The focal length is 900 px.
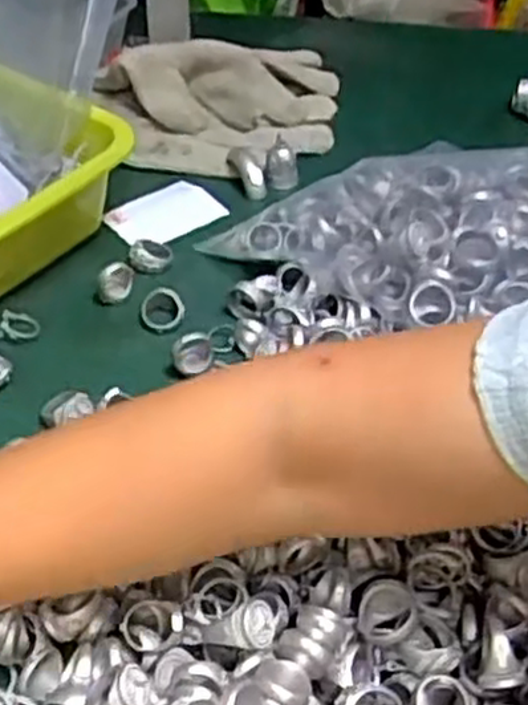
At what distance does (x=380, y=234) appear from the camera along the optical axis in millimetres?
540

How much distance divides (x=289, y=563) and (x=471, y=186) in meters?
0.276

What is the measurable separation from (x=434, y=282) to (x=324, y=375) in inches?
7.38

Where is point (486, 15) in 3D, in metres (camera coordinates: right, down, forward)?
(0.399, -0.602, 1.637)

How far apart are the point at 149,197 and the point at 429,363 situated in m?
0.372

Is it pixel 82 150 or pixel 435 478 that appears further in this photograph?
pixel 82 150

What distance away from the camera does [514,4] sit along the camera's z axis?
1614 millimetres

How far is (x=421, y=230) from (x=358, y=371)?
20.6 cm

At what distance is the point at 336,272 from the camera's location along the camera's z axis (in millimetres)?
525

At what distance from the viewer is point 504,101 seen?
74.8cm

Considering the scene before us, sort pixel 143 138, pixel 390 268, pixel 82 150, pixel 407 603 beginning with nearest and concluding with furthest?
pixel 407 603, pixel 390 268, pixel 82 150, pixel 143 138

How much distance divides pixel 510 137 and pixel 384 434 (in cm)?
47.8

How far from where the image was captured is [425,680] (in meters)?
0.354

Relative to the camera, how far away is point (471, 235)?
51.3 centimetres

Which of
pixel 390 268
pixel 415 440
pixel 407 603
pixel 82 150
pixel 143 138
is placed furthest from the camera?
pixel 143 138

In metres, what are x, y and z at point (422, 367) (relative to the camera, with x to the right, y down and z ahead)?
(0.055, 0.005, 0.314)

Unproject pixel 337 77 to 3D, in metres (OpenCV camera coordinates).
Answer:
(0.061, -0.227, 0.759)

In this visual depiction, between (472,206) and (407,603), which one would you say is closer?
(407,603)

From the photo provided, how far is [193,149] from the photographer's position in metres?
0.682

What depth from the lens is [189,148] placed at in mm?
684

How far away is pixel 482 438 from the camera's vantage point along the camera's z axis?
29.3cm

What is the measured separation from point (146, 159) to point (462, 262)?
271 mm

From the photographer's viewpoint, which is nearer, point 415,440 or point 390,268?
point 415,440
